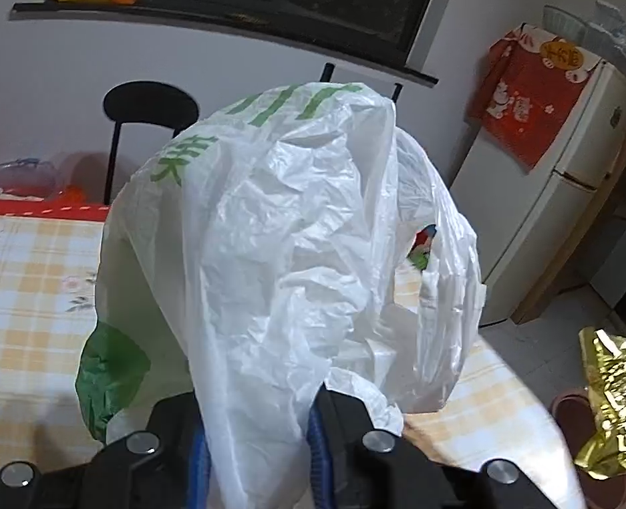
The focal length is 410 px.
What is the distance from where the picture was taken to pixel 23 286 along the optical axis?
0.375m

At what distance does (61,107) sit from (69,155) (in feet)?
0.570

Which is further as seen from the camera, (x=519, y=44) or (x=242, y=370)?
(x=519, y=44)

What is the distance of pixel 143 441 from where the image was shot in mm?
70

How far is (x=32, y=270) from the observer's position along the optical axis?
39.6 cm

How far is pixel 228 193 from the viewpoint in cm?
9.7

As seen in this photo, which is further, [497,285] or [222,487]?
[497,285]

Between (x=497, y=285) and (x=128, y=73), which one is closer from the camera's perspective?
(x=128, y=73)

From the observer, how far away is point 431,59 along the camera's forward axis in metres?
1.572

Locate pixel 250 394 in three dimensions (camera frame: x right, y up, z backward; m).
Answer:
(-0.013, -0.031, -0.088)

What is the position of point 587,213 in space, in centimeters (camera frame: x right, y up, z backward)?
(137.8, 20.8, -171.2)

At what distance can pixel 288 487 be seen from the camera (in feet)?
0.282

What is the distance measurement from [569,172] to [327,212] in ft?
5.538

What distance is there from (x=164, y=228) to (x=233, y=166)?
2.3 centimetres

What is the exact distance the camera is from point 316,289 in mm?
104

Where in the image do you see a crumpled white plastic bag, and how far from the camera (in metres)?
(298,264), 0.103 metres

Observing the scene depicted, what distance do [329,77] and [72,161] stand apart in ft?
3.113

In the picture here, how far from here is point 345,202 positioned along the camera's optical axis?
11.3 centimetres
